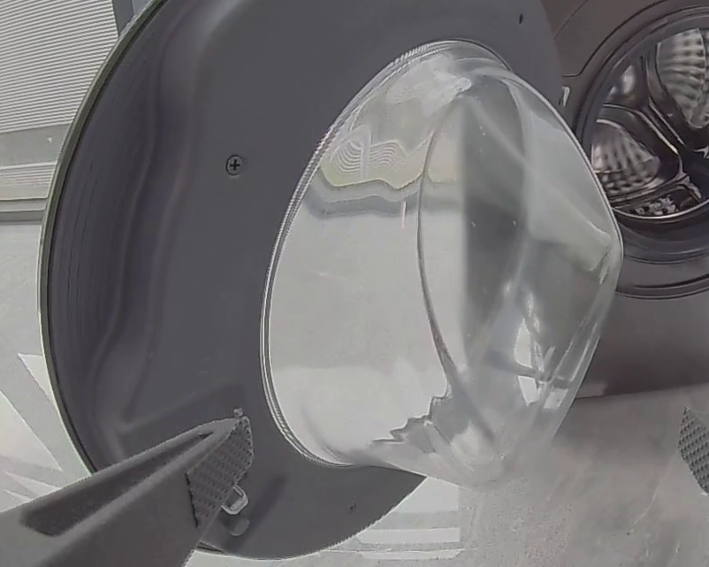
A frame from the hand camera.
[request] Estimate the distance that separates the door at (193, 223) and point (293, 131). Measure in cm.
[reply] 5.5cm or so.
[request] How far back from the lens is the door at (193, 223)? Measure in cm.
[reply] 16.7cm.
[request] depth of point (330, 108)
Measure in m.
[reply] Depth: 0.193m.
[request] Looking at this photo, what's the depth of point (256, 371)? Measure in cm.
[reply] I'd say 21.8cm.
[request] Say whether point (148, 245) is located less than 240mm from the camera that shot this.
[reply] yes
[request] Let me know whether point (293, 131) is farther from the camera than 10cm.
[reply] yes
